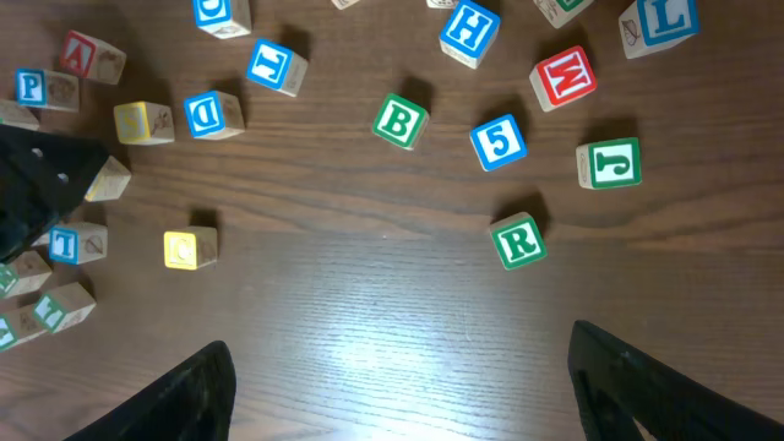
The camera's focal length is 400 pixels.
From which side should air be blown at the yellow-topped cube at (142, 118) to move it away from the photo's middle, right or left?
right

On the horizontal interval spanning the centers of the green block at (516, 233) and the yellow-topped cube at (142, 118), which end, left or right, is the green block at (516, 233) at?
right

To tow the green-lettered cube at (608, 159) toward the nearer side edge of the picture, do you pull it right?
yes

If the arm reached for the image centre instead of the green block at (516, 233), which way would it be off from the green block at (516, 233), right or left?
left

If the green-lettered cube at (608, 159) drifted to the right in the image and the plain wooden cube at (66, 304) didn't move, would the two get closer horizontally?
no

